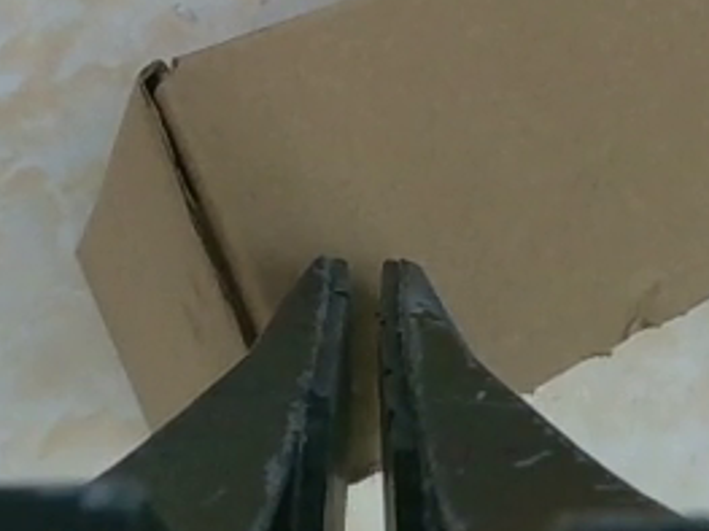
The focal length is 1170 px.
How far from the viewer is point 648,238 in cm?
16.9

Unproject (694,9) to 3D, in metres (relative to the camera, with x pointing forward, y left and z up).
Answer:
(0.177, -0.053, 0.040)

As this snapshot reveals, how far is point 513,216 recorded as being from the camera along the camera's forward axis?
164 mm

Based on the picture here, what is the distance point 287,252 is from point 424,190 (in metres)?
0.021

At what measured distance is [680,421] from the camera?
1.215ft

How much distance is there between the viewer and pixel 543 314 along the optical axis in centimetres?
16.3

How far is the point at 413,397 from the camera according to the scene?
101 mm

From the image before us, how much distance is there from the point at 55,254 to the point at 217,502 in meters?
0.260

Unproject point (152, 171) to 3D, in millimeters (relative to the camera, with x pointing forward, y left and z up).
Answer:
(165, 29, 14)

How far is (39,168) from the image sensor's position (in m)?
0.327

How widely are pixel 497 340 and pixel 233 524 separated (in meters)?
0.092

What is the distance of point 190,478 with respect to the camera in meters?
0.083

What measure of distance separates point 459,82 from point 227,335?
0.048m

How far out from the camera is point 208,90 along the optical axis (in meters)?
0.154

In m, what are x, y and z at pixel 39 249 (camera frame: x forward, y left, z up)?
(0.325, 0.088, 0.005)

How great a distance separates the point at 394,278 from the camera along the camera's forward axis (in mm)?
139
